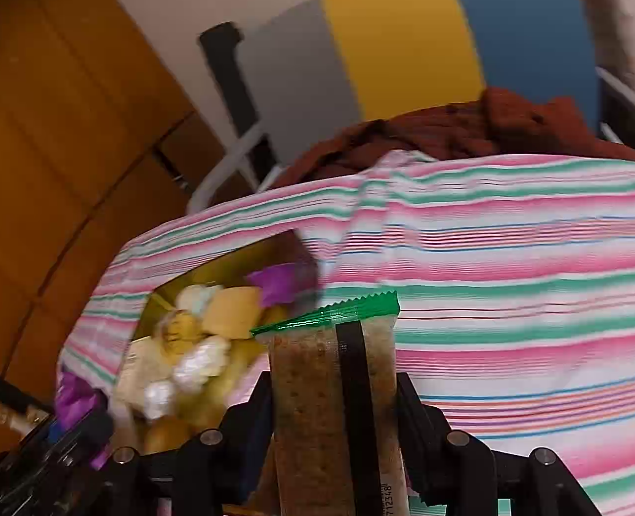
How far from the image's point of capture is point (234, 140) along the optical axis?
1.497 meters

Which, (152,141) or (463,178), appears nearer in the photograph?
(463,178)

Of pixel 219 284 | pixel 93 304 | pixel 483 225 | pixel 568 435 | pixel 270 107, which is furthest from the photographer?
pixel 270 107

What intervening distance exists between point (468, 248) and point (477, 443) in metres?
0.245

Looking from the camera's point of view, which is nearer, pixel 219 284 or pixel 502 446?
pixel 502 446

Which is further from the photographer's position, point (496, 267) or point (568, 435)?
point (496, 267)

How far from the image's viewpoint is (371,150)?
24.34 inches

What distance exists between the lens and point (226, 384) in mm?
290

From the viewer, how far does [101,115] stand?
2.964ft

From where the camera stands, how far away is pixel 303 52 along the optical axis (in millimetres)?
805

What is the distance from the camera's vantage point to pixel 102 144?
92.1 centimetres

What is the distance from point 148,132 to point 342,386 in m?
1.403

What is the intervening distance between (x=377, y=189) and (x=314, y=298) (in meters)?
0.177

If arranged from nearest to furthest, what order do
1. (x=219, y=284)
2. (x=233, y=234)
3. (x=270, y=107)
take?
(x=219, y=284) → (x=233, y=234) → (x=270, y=107)

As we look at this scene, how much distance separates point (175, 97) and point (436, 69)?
3.908 feet

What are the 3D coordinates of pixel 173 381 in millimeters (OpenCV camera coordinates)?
(-159, 128, 285)

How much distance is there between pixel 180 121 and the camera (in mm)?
1270

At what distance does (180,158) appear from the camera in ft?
4.155

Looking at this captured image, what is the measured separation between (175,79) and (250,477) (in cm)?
167.6

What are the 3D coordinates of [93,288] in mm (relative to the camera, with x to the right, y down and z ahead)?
(-798, 78, 863)

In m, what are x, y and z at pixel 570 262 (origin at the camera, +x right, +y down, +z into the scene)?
(0.235, -0.005, 0.213)

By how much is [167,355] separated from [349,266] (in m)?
0.234

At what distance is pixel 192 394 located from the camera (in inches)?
11.56
